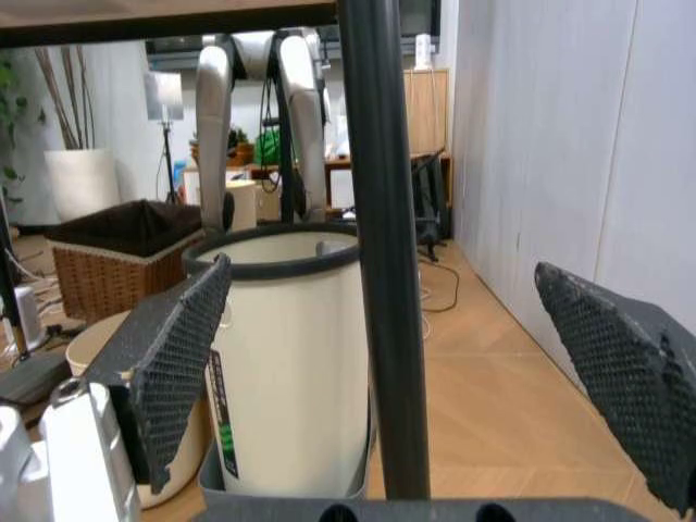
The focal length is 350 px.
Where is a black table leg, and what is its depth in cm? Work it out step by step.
Position in the image: (371, 27)
Endpoints: (361, 251), (414, 247)
Apparent size = √((414 − 361)² + (251 − 247)²) = 53 px
Physical size ≈ 4.3 cm
Depth = focal length × physical size ÷ apparent size = 350 × 4.3 ÷ 53 = 28.4 cm
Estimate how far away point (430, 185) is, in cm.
215.3
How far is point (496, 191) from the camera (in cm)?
148.0
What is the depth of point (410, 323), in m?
0.289
